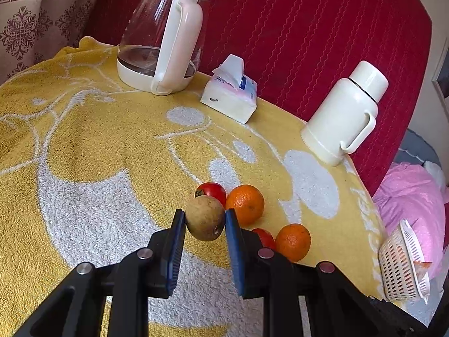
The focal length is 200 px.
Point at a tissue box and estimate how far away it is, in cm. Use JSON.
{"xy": [230, 97], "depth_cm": 33.0}
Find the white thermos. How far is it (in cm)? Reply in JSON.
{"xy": [342, 117], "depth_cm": 34.1}
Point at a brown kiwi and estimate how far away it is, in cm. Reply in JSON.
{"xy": [206, 218], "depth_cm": 11.4}
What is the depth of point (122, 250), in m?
0.137
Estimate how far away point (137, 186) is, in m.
0.186
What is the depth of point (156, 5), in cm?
22.8
